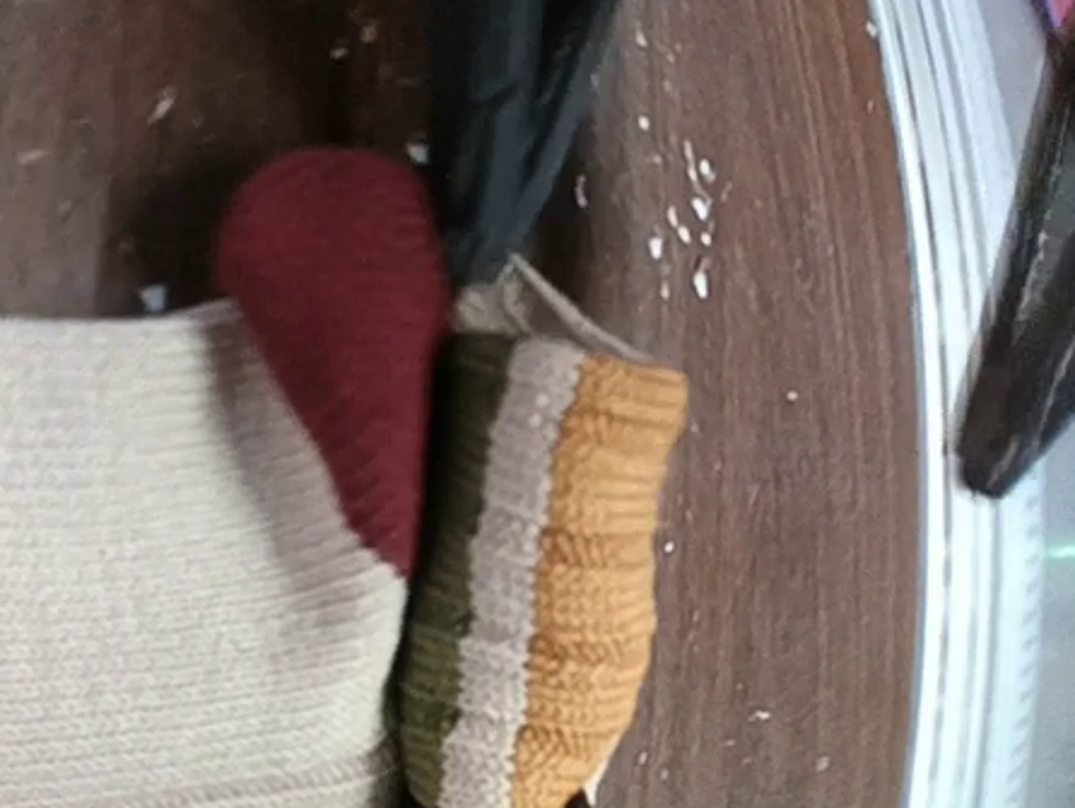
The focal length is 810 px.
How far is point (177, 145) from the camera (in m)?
0.08
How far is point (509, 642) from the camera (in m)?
0.08
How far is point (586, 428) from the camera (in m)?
0.07
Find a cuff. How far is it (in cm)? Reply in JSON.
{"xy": [538, 568], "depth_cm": 7.5}
